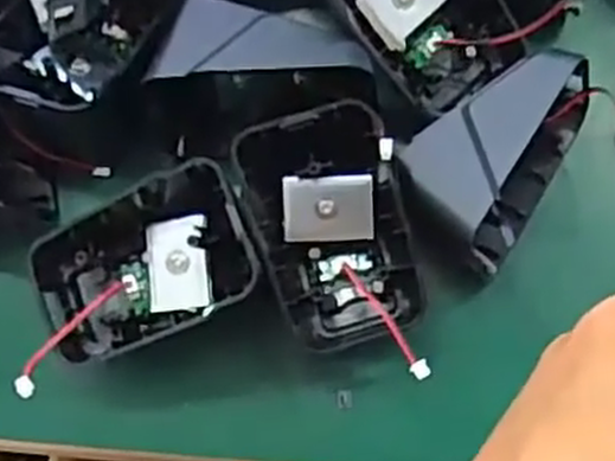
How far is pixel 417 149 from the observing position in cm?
28.1

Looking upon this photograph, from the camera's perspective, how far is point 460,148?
0.902 ft

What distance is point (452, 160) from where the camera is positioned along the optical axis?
274 millimetres

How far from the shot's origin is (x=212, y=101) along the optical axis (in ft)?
1.023

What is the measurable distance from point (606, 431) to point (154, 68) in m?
0.188

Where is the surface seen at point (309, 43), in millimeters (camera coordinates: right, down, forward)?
(2, -56, 291)

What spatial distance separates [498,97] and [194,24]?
94 millimetres

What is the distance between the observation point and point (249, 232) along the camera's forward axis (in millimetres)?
279

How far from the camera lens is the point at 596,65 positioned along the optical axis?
319mm

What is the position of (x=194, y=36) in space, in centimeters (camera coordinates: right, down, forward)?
(-3.2, -5.7, 29.2)

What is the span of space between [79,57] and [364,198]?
0.100 m

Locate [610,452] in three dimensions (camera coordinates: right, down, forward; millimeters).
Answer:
(47, 34, 136)

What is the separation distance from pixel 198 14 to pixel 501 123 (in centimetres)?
9.8

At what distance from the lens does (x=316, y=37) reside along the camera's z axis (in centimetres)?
29.2

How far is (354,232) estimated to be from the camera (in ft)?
0.964

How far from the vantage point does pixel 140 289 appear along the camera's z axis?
299 millimetres
